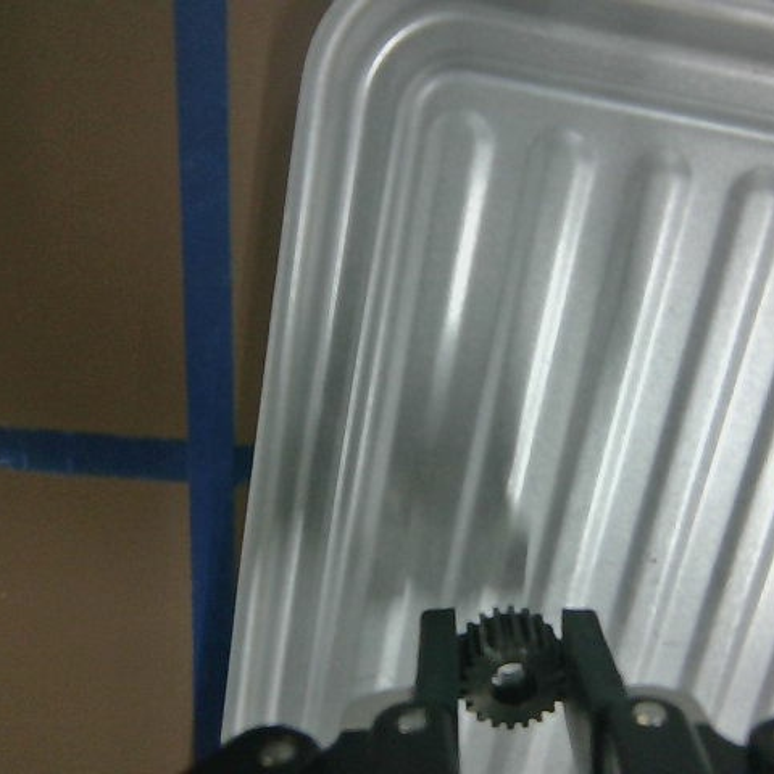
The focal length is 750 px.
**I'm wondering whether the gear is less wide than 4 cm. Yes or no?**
Yes

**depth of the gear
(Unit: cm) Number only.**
13.3

